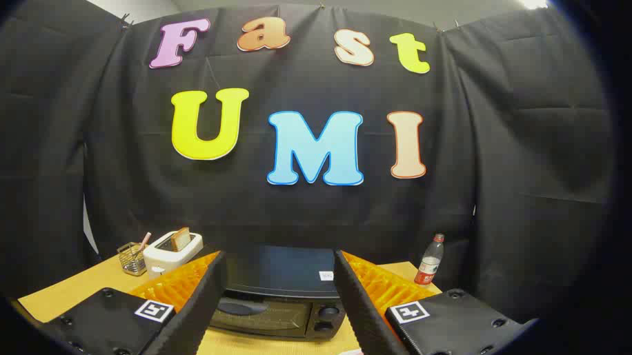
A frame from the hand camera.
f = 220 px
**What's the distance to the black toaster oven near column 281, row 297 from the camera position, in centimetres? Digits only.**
31.8

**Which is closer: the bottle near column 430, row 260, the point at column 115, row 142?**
bottle near column 430, row 260

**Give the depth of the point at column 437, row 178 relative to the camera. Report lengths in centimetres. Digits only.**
79.8

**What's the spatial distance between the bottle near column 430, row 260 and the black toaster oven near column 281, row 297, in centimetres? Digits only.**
45.2

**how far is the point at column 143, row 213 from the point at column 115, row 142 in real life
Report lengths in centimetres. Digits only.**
37.4

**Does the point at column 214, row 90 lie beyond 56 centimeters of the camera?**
Yes

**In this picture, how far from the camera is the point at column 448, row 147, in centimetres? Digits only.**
78.3

